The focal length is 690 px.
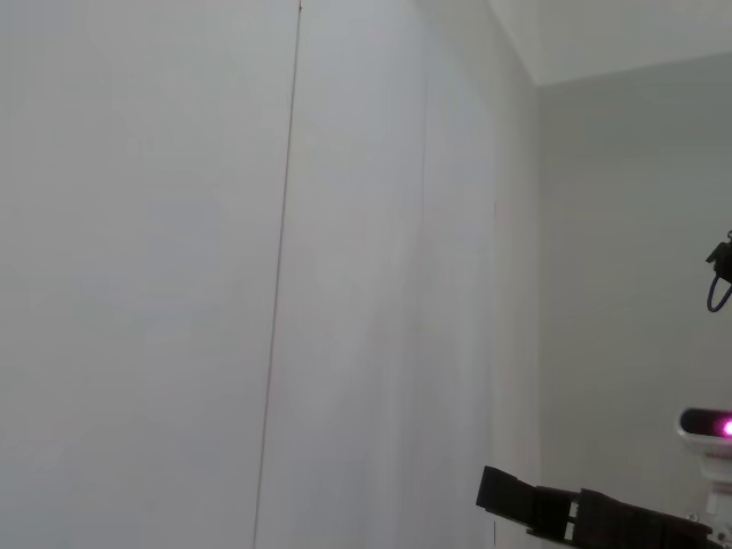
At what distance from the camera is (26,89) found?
0.483 meters

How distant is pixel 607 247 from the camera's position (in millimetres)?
1657

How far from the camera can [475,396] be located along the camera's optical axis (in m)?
1.229

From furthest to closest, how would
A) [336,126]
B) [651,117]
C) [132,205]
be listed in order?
[651,117] → [336,126] → [132,205]

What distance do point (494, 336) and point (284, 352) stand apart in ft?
2.353

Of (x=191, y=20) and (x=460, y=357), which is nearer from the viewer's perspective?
(x=191, y=20)

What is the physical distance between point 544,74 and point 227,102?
4.530 ft

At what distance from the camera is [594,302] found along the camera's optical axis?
1641mm

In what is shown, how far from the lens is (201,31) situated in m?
0.650

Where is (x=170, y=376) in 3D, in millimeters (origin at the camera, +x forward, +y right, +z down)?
(582, -156, 83)

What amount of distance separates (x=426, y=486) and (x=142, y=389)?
0.576 m

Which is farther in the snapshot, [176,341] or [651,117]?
[651,117]

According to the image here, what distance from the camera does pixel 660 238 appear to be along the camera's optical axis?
5.268ft

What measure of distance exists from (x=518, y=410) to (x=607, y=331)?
318mm

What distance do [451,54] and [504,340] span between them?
568 mm

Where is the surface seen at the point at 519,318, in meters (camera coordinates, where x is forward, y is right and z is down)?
(1.524, 0.353, 0.089)

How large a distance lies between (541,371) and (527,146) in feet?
1.780

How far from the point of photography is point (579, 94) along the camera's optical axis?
179.2 cm

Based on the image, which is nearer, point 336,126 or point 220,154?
point 220,154

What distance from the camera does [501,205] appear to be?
146.6 cm

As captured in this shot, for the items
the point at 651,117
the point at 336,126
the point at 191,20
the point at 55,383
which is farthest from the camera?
the point at 651,117

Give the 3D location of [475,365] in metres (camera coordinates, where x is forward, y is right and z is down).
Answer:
(1.241, 0.208, 0.156)

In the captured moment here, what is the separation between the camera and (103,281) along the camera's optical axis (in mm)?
529
